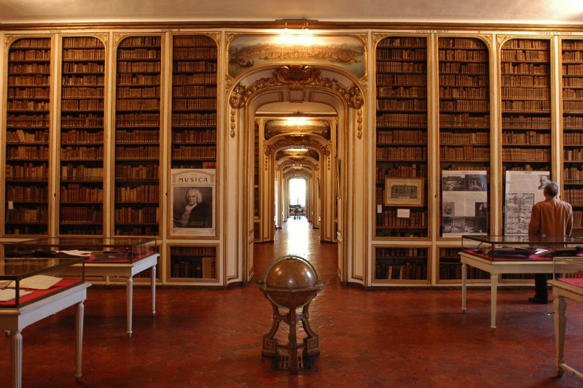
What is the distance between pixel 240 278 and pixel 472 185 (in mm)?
4329

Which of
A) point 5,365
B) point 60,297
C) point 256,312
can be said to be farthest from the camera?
point 256,312

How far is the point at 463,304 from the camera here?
5820 mm

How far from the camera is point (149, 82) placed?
748 cm

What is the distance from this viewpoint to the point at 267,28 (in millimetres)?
7355

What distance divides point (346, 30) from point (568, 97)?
4.02 meters

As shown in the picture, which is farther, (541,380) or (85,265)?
(85,265)

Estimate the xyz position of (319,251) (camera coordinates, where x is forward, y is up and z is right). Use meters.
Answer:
(12.49, -1.67, 0.82)

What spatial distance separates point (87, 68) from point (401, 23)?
5499 millimetres

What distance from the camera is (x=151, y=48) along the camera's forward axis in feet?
24.6

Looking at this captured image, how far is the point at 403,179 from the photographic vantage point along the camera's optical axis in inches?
290

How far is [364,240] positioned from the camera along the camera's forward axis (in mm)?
7371

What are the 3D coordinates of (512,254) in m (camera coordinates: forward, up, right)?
(4.94, -0.70, 2.56)

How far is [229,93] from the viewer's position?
7398mm

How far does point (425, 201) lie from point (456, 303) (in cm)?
182

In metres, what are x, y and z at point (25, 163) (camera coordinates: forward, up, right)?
(7.48, 0.53, -4.65)

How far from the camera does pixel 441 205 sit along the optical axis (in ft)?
24.1

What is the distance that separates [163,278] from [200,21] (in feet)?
14.6

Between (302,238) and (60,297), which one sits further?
(302,238)

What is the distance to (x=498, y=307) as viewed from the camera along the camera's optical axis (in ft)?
19.9

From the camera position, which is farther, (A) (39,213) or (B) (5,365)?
(A) (39,213)

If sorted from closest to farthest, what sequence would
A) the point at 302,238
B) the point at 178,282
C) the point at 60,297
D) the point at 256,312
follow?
1. the point at 60,297
2. the point at 256,312
3. the point at 178,282
4. the point at 302,238

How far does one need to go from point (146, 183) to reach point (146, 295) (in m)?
1.98
